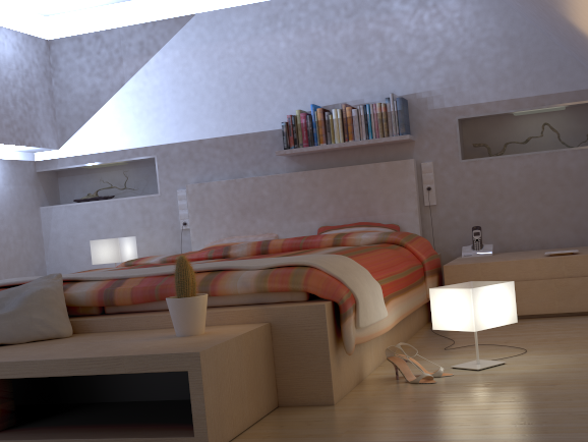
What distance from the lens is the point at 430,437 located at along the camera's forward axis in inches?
102

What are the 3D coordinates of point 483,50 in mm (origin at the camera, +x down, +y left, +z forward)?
(-1105, -1231, 5934)

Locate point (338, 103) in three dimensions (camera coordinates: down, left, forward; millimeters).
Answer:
(-804, -303, 6230)

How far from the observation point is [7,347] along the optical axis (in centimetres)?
318

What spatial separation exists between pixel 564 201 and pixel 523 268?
1025mm

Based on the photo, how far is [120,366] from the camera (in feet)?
8.77

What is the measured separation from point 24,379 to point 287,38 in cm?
360

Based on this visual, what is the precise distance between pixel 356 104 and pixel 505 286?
281 centimetres

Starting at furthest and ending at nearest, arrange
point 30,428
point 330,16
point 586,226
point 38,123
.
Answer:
1. point 38,123
2. point 330,16
3. point 586,226
4. point 30,428

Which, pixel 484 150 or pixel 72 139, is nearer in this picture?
pixel 484 150

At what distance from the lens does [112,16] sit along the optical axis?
6714 millimetres

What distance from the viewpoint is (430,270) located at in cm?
500

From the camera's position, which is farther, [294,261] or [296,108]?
[296,108]

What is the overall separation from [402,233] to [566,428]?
8.66 ft

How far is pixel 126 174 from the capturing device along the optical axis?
7.05 metres

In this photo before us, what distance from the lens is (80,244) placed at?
6846mm

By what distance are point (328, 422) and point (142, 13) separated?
449 centimetres

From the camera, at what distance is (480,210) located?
235 inches

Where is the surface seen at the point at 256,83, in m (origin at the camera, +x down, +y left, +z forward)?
(-0.97, 0.26, 6.40)

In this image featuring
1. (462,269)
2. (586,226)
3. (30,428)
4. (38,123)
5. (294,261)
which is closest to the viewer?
(30,428)

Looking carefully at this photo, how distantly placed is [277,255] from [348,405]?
4.89 feet

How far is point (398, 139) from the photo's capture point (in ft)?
19.3

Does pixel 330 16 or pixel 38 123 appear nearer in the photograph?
pixel 330 16
